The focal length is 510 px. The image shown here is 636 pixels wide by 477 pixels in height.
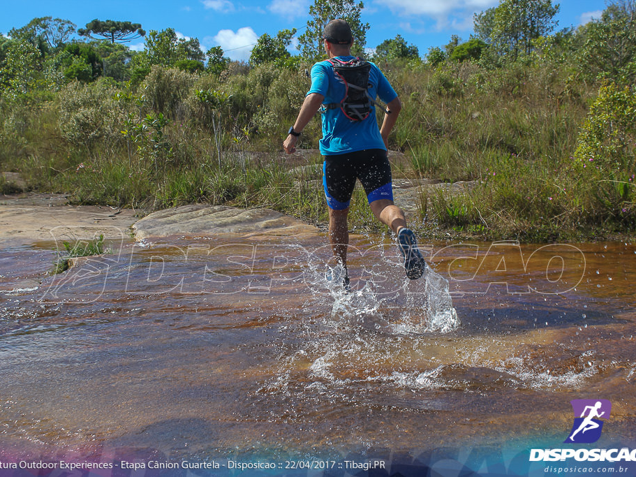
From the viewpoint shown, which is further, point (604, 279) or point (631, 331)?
point (604, 279)

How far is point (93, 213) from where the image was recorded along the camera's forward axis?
784 centimetres

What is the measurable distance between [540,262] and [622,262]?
62 centimetres

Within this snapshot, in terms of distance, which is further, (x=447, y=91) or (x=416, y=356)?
(x=447, y=91)

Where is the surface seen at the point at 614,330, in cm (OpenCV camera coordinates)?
(154, 48, 269)

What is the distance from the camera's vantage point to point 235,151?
900 cm

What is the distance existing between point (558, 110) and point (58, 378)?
9.48 metres

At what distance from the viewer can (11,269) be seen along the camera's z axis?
4.47 metres

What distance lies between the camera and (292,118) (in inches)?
434

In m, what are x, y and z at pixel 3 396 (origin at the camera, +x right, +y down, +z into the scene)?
(-1.30, 0.65, 2.09)

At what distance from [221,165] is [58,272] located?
414cm

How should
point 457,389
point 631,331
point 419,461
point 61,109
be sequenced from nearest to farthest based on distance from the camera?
point 419,461 < point 457,389 < point 631,331 < point 61,109

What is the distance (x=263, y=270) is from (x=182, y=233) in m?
2.11

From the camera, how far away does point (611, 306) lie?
3127mm

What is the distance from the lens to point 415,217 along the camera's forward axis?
20.3 ft

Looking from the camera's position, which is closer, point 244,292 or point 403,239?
point 403,239

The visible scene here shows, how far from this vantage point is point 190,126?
1023 cm

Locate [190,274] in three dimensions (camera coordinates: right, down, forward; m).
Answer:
(-1.06, 0.30, 4.23)

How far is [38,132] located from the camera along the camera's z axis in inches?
462

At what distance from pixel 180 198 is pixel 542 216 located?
503 centimetres

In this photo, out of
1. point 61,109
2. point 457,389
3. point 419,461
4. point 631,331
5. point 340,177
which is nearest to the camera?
point 419,461

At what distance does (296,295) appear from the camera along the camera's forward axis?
359 cm

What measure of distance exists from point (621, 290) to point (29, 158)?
11.2 m
